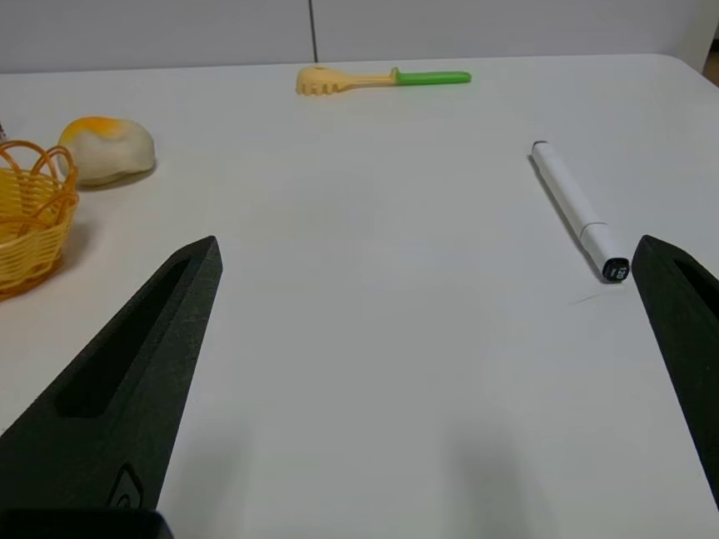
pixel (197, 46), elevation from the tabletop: 0.023 metres
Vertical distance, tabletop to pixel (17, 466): 0.138 metres
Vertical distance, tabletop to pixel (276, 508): 0.000 metres
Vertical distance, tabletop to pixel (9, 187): 0.050 metres
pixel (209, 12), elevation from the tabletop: 0.057 metres
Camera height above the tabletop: 0.194 metres
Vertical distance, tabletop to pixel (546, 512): 0.000 metres
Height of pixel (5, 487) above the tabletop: 0.138 metres
